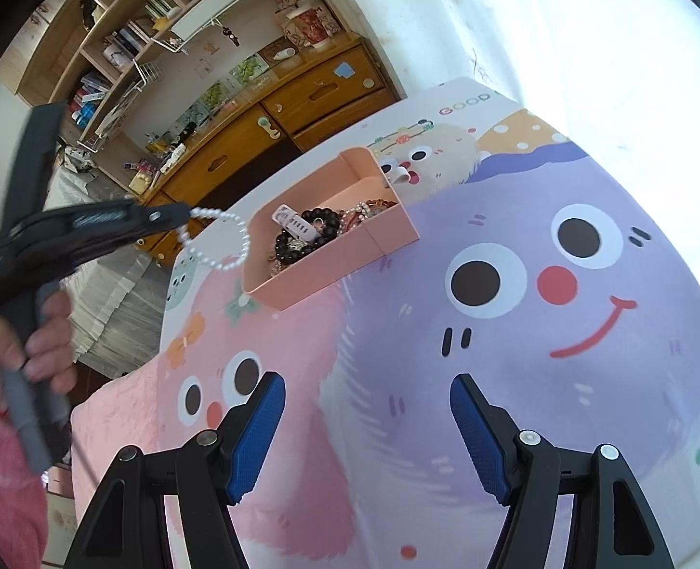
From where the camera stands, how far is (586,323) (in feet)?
0.528

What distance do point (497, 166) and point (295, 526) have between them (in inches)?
15.74

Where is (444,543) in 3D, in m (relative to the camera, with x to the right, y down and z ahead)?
(0.063, 0.177, 0.137)

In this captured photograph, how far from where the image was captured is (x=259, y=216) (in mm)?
358

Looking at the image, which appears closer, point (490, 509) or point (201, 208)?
point (490, 509)

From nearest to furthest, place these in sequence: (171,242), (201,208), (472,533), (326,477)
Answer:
(472,533), (326,477), (201,208), (171,242)

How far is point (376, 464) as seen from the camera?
191 mm

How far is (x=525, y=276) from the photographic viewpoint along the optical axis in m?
0.202

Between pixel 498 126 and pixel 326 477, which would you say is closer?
pixel 326 477

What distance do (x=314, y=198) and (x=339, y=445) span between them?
0.927ft

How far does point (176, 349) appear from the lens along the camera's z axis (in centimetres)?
40.5

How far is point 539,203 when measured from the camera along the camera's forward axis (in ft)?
0.730

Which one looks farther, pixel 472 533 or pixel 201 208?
pixel 201 208

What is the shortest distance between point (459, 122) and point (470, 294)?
0.251m

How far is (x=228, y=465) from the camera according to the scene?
64 mm

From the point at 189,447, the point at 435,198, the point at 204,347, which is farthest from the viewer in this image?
the point at 204,347

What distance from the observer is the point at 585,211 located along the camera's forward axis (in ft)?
0.639

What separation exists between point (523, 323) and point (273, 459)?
0.808 ft

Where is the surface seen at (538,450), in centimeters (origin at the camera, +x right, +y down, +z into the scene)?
(5.1, 4.5, 5.9)

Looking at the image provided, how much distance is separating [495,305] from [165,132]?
5.397ft

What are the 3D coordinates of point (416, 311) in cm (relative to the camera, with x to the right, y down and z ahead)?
(5.4, 2.2, 23.7)

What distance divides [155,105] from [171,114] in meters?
0.112

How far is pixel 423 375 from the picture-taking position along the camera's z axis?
20.8 centimetres
